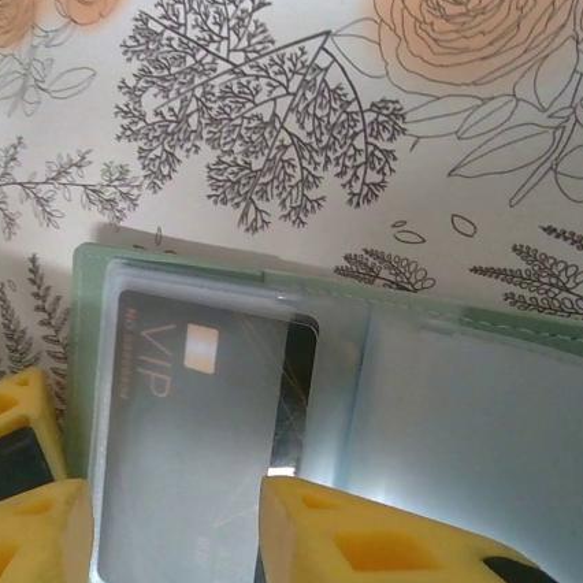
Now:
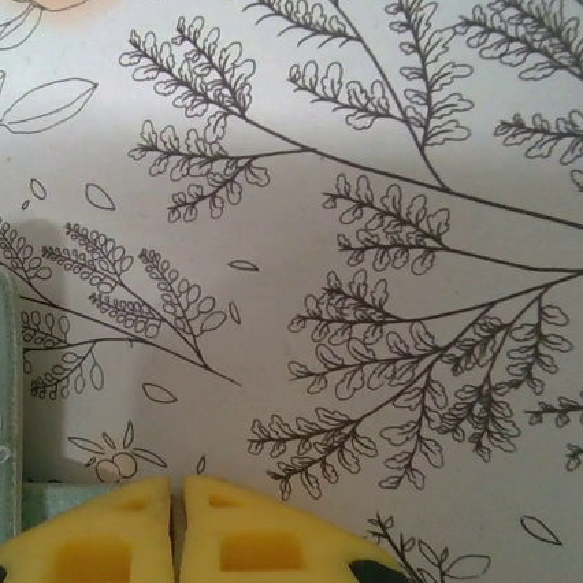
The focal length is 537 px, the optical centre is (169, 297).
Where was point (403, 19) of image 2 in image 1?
out of view
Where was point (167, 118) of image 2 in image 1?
out of view
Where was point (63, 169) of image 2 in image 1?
out of view
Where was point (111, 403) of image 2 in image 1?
out of view
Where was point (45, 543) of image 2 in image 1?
on the gripper
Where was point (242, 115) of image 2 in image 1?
out of view
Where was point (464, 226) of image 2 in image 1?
out of view
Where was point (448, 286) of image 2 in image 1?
out of view
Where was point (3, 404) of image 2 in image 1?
out of view
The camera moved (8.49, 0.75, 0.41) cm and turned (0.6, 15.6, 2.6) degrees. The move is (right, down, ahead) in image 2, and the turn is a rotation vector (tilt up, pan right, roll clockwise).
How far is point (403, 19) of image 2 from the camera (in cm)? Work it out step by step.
Same point in image 1: out of view, so can't triangulate
Depth by eye ≈ 7.9 cm
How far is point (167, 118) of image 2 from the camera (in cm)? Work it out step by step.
Same point in image 1: out of view, so can't triangulate
Depth by eye ≈ 9.2 cm
